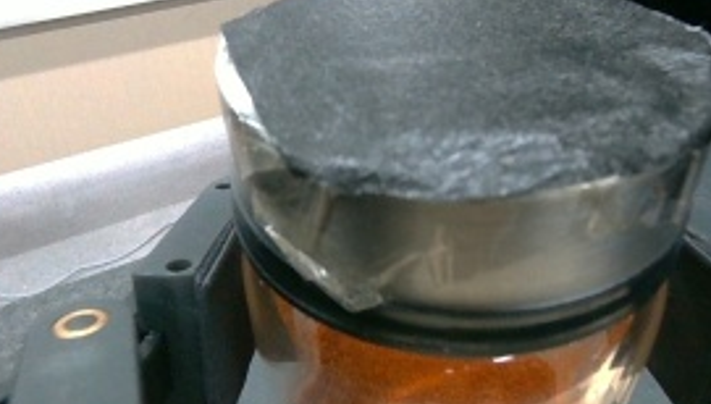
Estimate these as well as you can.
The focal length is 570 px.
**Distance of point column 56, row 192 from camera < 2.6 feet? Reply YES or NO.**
NO

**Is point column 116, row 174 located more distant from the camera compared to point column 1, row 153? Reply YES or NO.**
YES

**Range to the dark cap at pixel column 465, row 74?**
0.2 feet

